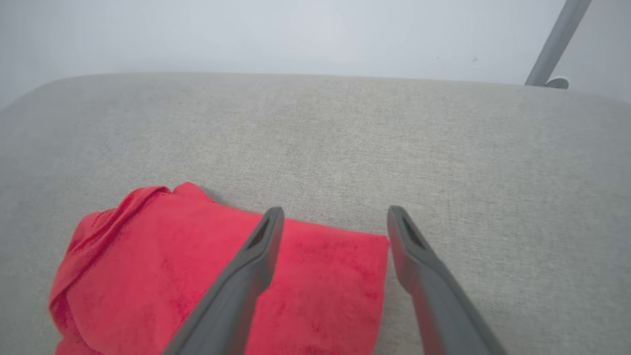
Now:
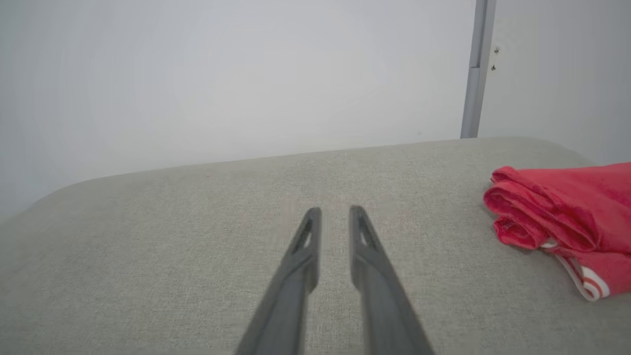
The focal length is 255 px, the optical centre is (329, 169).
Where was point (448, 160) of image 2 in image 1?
[502, 135]
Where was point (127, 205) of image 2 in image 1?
[86, 134]
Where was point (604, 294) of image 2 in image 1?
out of view
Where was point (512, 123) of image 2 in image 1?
[600, 64]
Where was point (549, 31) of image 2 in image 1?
out of view
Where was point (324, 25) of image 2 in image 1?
out of view
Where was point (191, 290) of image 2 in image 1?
hidden
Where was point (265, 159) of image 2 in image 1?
[251, 87]
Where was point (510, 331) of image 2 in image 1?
out of view
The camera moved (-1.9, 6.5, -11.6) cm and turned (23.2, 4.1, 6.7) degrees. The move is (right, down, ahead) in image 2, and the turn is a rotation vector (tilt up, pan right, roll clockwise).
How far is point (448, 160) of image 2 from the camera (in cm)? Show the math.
In image 1: (502, 135)
Lens distortion: small
With the camera's turn undone = (502, 135) rotated by (-23.2, -4.1, -6.7) degrees = (480, 220)
Parallax in y = 220 - 160 = 60 px
Pixels from centre = 220 - 169 = 51 px
Depth = (focal length * move down - pixels from centre * move ahead) / parallax = (255 * 6.5 - 51 * (-11.6)) / 60 = (1657.5 - (-591.6)) / 60 = 2249.1 / 60 = 37.5 cm
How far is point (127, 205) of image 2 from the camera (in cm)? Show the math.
In image 1: (86, 134)
Lens distortion: too large to triangulate
Depth ≈ 41.8 cm
